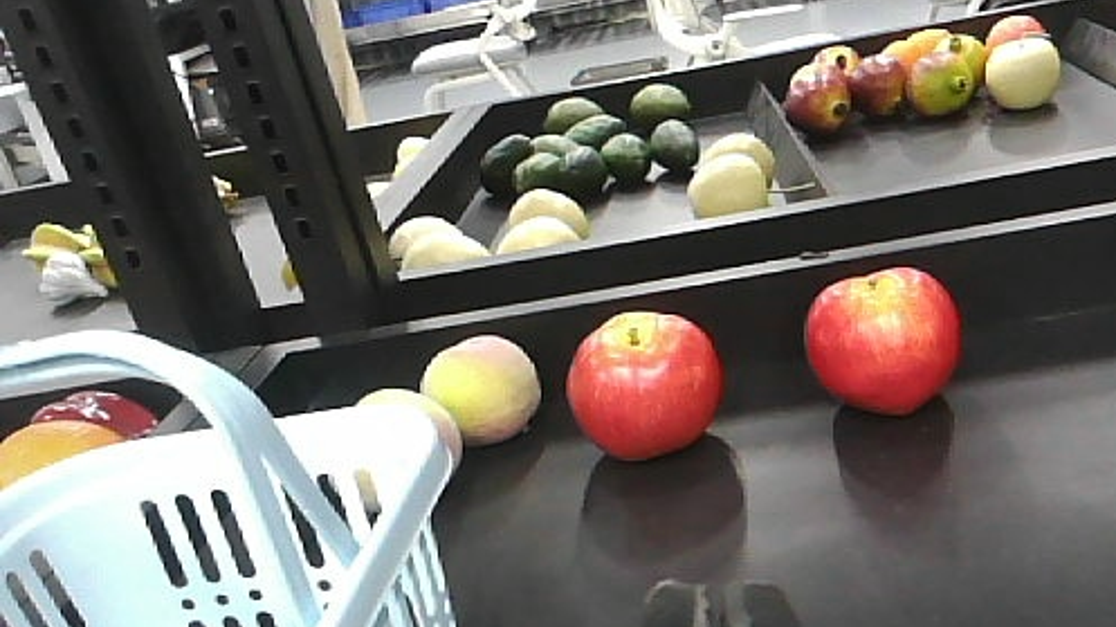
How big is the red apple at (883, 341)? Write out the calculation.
True span ≈ 9.4 cm
Opposite edges: (807, 341), (959, 341)
Span in the image = 959 - 807 = 152 px
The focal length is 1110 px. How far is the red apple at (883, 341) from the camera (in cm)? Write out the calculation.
Distance from the camera = focal length × true span / span in the image = 1110 × 9.4 / 152 = 68.6 cm
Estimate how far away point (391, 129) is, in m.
1.577
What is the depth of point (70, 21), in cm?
76.6
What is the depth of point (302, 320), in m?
0.927
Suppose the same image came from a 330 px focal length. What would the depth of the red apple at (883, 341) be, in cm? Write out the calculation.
Distance from the camera = focal length × true span / span in the image = 330 × 9.4 / 152 = 20.4 cm
